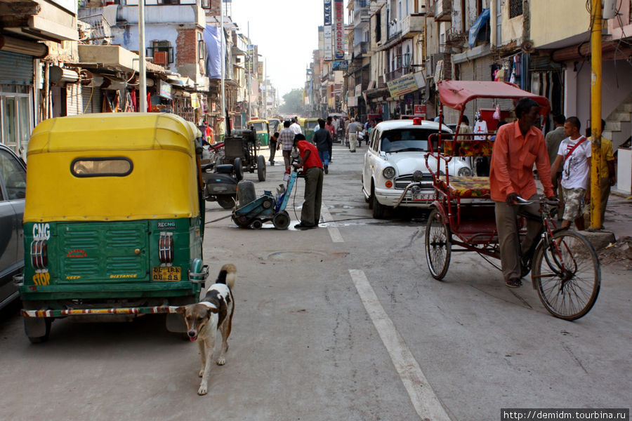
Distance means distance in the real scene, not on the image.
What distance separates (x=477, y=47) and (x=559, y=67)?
8.01 metres

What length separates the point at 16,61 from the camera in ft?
54.3

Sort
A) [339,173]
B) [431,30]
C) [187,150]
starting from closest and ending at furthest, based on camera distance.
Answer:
1. [187,150]
2. [339,173]
3. [431,30]

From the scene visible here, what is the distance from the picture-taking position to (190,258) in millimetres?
5668

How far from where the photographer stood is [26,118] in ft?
57.8

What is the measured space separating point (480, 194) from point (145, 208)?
3818mm

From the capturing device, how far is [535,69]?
19.8m

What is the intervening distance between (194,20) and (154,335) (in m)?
40.5

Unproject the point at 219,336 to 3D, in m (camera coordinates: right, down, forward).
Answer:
(-0.81, 1.05, 5.80)

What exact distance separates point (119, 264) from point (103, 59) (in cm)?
1654

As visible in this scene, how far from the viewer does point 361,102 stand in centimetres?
6894

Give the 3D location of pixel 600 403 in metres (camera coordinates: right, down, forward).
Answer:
(1.74, 1.18, 4.25)

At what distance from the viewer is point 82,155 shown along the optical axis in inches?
222

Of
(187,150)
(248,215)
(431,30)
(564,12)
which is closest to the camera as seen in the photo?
(187,150)

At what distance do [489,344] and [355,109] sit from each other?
6940 cm

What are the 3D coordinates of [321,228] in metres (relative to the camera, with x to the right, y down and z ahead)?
(0.10, 0.31, 12.08)

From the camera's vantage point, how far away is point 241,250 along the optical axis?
32.7 feet

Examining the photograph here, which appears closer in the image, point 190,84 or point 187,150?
point 187,150

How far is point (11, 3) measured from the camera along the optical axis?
13.3 meters

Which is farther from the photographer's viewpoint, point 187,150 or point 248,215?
point 248,215

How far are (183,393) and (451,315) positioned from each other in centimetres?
281

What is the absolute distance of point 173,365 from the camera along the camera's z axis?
5.14 m

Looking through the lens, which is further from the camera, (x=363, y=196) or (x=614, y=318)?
(x=363, y=196)
